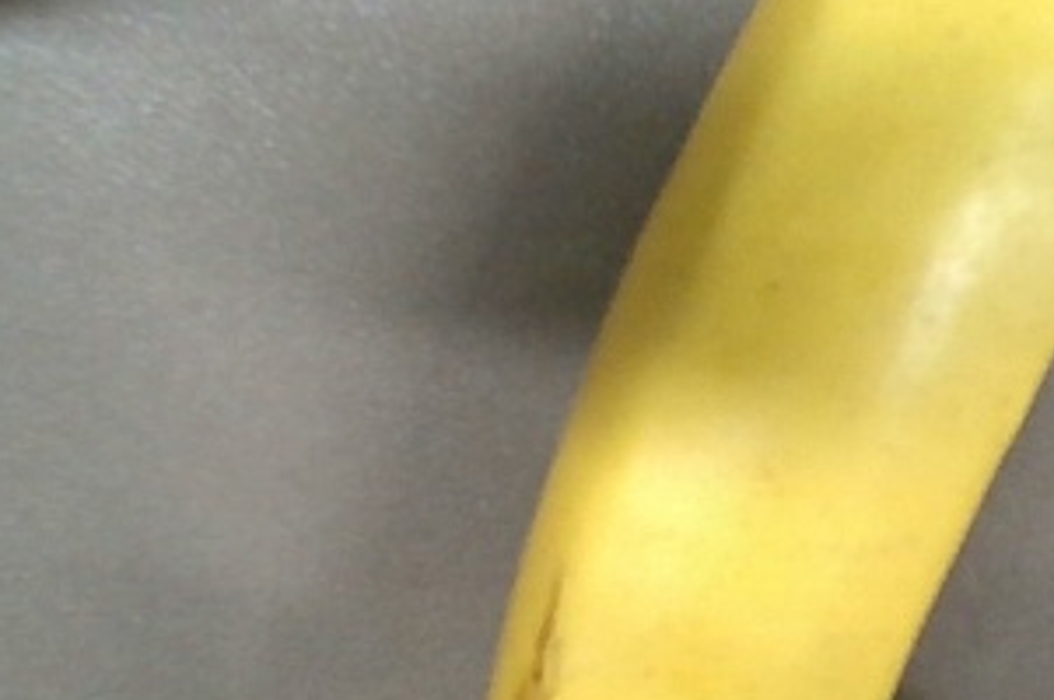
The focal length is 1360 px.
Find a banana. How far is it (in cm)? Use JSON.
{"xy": [838, 488], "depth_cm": 11.0}
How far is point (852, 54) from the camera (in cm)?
10.7
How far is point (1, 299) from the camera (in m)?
0.14
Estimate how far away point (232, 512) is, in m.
0.15
